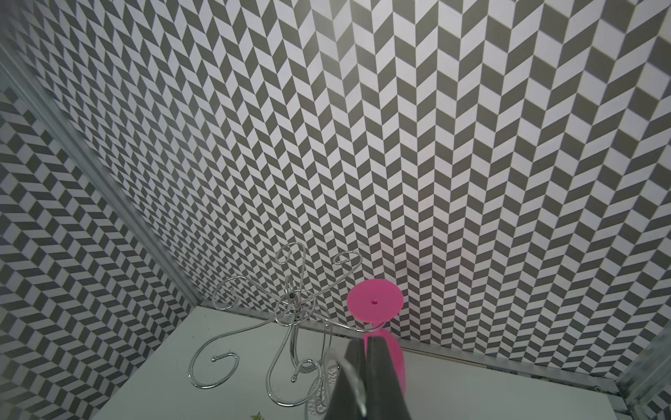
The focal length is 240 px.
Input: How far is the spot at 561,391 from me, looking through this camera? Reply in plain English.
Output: The distance between the camera and the spot at 561,391 comes out to 18.0 inches.
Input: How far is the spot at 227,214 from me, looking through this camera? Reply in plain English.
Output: The distance between the camera and the spot at 227,214 comes out to 21.3 inches.
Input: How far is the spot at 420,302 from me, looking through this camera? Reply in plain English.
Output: The distance between the camera and the spot at 420,302 comes out to 19.4 inches.
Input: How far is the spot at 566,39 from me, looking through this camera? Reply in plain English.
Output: The distance between the camera and the spot at 566,39 comes out to 9.0 inches.
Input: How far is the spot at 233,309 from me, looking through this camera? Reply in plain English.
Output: The distance between the camera and the spot at 233,309 comes out to 29.7 inches.
